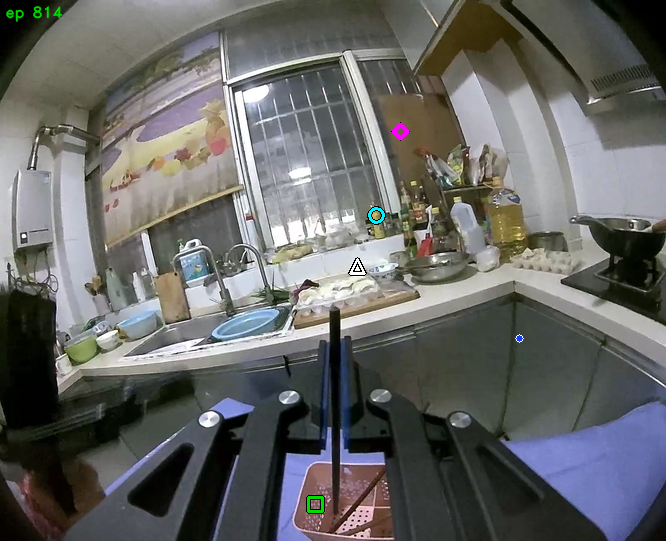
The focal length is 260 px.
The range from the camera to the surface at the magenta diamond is 1144 millimeters.
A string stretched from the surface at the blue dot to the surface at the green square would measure 799 millimeters.
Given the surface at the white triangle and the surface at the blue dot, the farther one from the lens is the surface at the white triangle.
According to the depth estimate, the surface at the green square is 233 millimeters from the camera.
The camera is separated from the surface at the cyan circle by 1182 millimeters.
